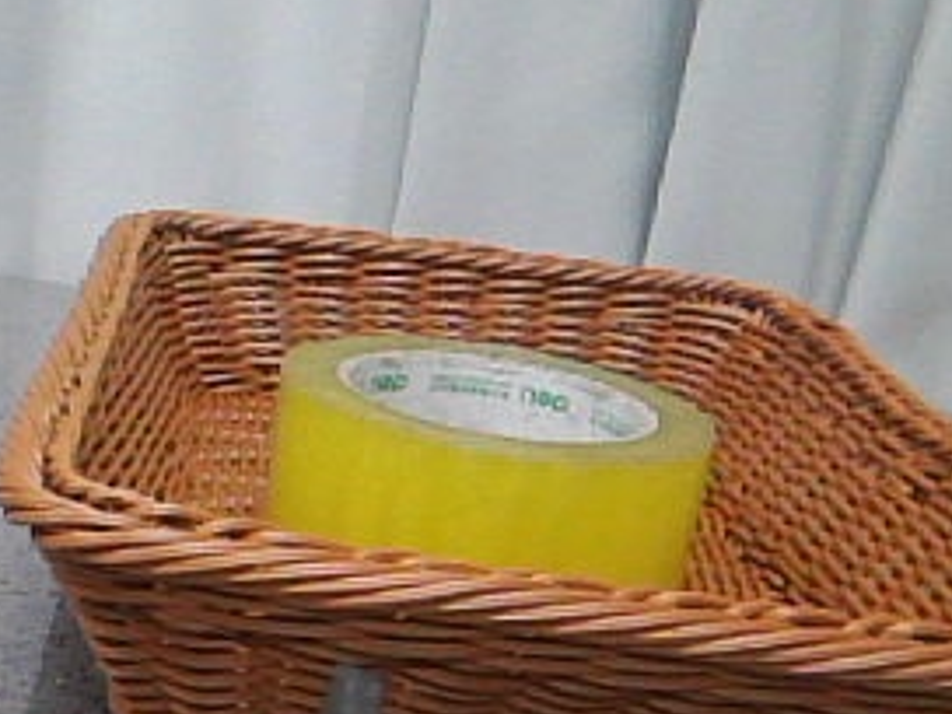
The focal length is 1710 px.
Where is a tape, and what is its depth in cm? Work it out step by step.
Location: (491, 456)
Edges: (277, 422), (706, 488)
Size in pixels = √((706 − 277)² + (488 − 422)²) = 434 px
Physical size ≈ 10.5 cm
Distance from the camera = focal length × physical size / size in pixels = 1710 × 10.5 / 434 = 41.4 cm
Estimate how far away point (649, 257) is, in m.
0.775
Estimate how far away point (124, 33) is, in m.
0.749
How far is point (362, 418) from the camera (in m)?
0.397
